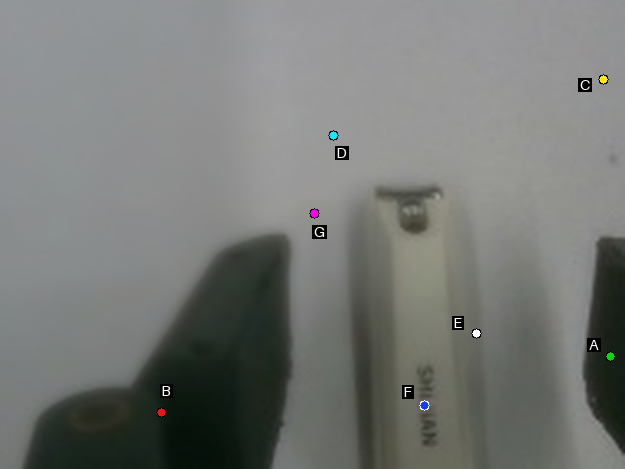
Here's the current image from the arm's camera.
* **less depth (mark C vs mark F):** Mark F
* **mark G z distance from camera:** 12.2 centimetres
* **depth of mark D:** 12.4 centimetres
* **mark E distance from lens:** 11.8 centimetres
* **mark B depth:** 6.7 centimetres
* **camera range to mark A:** 8.7 centimetres
